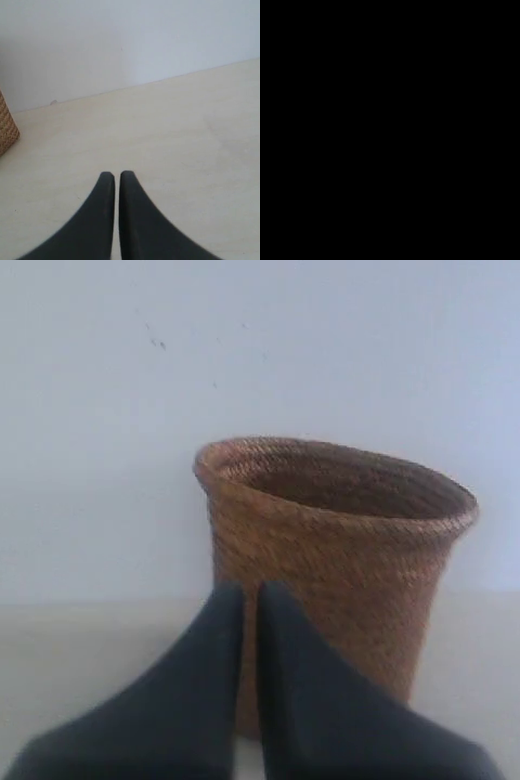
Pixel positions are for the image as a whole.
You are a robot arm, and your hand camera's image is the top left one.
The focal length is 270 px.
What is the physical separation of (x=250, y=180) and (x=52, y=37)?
1.682ft

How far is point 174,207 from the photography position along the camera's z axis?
0.347m

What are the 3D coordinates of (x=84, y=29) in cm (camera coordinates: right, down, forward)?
(-10.6, -23.7, 61.4)

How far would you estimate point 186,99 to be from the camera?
0.581 m

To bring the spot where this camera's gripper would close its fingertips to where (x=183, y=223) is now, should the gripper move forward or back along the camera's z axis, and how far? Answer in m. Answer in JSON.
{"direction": "forward", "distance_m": 0.204}

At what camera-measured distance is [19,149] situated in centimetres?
55.6

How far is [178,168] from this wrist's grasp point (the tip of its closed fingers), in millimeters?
298

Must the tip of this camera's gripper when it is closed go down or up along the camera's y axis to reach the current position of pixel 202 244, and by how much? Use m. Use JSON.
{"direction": "down", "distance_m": 0.096}

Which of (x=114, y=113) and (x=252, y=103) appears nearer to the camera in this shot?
(x=252, y=103)

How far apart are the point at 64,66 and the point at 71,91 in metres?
0.071

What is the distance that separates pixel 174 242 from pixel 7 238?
14.27 inches

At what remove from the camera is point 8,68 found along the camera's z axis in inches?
25.74

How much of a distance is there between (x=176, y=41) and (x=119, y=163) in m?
0.365

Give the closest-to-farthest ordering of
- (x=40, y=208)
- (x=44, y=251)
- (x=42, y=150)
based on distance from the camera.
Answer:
(x=44, y=251) → (x=40, y=208) → (x=42, y=150)

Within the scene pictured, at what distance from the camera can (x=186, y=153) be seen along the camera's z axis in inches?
16.99

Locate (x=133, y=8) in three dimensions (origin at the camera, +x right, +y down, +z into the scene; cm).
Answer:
(0.7, -27.5, 59.8)

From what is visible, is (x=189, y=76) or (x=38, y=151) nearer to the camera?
(x=38, y=151)

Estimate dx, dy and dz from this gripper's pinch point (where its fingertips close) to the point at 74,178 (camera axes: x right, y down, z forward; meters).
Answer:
(-0.084, 0.052, 0.317)

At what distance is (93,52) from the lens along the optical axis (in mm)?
648

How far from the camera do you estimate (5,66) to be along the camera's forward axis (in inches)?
25.64

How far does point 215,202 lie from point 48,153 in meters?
0.323

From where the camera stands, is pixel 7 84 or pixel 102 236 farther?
pixel 7 84

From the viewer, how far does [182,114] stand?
535 millimetres

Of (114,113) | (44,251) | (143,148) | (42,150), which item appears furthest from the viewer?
(114,113)

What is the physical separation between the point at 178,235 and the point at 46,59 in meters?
0.649

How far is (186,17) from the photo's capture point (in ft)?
2.031

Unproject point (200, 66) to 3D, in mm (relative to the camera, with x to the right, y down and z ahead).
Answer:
(181, -164, 692)
